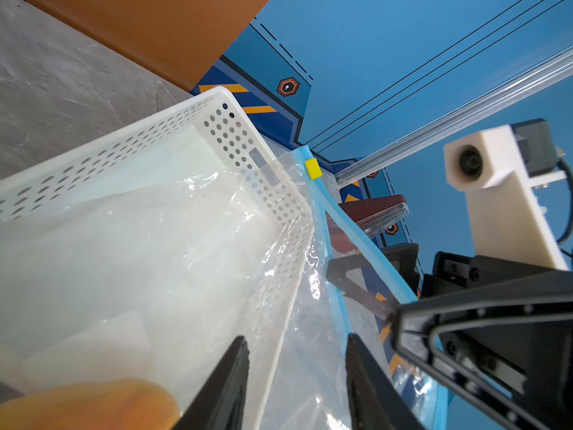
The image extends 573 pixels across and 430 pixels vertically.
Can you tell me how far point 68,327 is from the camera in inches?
8.52

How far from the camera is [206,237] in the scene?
348 mm

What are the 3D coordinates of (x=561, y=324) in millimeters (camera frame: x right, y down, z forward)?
(107, 40, 89)

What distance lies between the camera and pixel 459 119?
0.663 meters

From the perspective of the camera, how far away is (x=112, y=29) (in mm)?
337

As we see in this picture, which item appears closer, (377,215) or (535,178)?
(535,178)

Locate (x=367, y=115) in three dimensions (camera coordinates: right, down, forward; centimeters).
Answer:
(21.4, -24.5, 61.9)

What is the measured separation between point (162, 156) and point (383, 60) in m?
0.444

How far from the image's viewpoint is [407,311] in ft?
0.306

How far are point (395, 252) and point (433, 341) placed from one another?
11.3 cm

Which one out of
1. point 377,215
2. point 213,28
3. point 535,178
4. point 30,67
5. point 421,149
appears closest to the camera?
point 535,178

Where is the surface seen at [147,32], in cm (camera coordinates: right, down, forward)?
(-19.6, -24.3, 34.9)

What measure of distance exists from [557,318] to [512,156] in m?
0.088

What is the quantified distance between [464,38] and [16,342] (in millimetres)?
747

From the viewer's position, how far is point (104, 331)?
231mm

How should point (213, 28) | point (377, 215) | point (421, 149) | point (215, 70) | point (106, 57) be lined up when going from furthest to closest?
point (421, 149)
point (377, 215)
point (215, 70)
point (213, 28)
point (106, 57)

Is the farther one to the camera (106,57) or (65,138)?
(106,57)

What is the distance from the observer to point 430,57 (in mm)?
485

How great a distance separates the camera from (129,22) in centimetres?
33.4

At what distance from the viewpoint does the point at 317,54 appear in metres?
0.434

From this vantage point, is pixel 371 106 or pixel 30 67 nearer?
pixel 30 67

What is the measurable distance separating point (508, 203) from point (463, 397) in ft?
0.351

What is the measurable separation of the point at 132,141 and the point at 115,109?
74 mm
